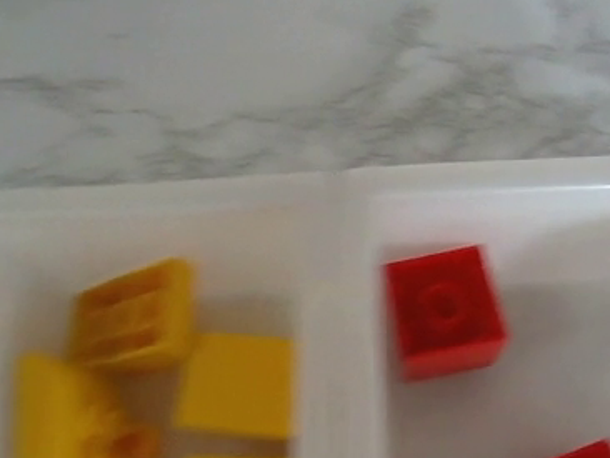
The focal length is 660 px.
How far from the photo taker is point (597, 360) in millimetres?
225

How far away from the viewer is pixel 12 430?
20.1 centimetres

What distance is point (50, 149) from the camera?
30.2cm

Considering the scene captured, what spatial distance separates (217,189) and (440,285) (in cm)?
7.5

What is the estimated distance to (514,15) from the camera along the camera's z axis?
0.968 feet

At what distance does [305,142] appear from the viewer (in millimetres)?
284

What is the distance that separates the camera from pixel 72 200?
0.20 metres

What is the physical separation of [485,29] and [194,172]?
0.468ft

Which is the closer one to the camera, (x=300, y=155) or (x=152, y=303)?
(x=152, y=303)

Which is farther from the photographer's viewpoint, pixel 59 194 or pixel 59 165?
pixel 59 165

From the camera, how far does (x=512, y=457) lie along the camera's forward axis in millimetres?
217

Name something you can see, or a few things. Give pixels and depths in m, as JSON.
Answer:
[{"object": "yellow legos", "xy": [237, 387], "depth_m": 0.209}]

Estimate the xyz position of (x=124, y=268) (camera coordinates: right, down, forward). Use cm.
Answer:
(-6.2, 1.4, 22.4)

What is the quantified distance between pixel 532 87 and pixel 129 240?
0.18 m

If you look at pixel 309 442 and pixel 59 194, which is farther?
pixel 59 194

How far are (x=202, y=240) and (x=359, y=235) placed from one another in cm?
5.5

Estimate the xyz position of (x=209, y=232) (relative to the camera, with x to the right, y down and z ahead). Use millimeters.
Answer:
(-29, 1, 201)

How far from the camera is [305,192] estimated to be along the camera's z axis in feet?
0.60
